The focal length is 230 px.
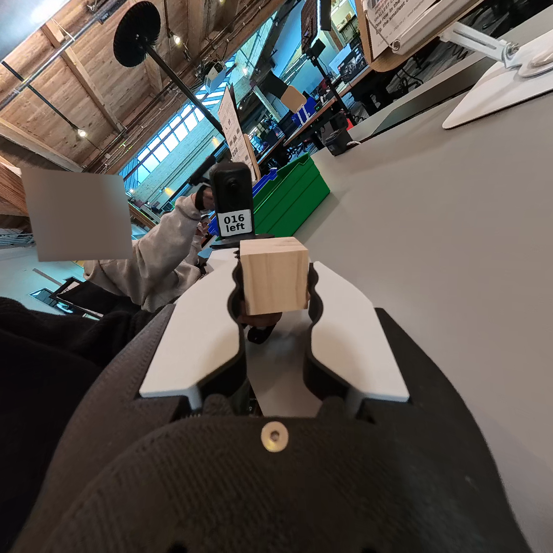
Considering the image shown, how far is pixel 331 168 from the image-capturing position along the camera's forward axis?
67.8 centimetres

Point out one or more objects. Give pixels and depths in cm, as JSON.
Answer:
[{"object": "cube", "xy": [274, 281], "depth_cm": 13.5}, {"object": "small black box", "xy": [338, 143], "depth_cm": 68.0}, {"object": "light hoodie", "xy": [161, 263], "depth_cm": 59.3}]

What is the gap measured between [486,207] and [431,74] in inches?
160.80

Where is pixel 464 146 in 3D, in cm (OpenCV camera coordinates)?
(24.2, -16.7, 29.9)

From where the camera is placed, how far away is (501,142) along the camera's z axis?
0.256 metres

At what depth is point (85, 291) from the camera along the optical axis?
113.8 cm

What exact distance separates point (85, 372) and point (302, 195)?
0.483m

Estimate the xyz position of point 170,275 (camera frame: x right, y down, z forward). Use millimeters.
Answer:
(-457, -3, 998)

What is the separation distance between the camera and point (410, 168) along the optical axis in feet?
1.185

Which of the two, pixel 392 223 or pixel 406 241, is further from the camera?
pixel 392 223

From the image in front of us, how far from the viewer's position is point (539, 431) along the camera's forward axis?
4.42 inches

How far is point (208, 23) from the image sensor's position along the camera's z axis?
4903mm

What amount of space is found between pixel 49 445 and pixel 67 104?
5442mm

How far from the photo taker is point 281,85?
241.4cm

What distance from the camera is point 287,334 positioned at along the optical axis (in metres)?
0.307

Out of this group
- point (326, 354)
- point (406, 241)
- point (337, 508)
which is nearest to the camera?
point (337, 508)

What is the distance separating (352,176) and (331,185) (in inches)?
2.79
